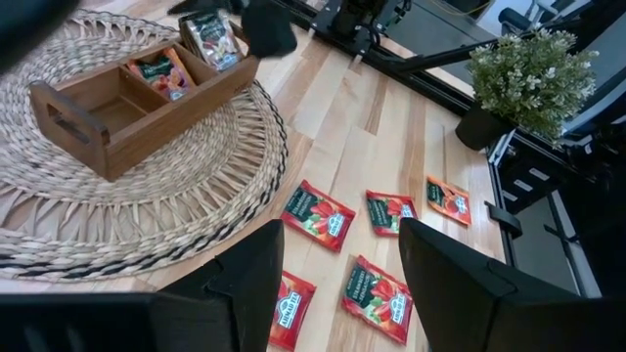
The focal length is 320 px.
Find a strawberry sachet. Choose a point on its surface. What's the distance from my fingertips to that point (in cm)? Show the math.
Where the fingertips would meet: at (344, 234), depth ≈ 11.0 cm
Strawberry sachet: at (320, 218), depth ≈ 36.0 cm
Ahead = object depth − fingertip depth = 36.0 − 11.0 = 25.0 cm
Right of the fingertips ≈ -0.4 cm
Down from the fingertips ≈ 2.6 cm
Total distance = √(ahead² + right² + down²) = √(25.0² + (-0.4)² + 2.6²) = 25.1 cm
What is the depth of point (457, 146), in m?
0.596
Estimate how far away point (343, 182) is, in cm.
41.6
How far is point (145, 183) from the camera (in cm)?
30.4
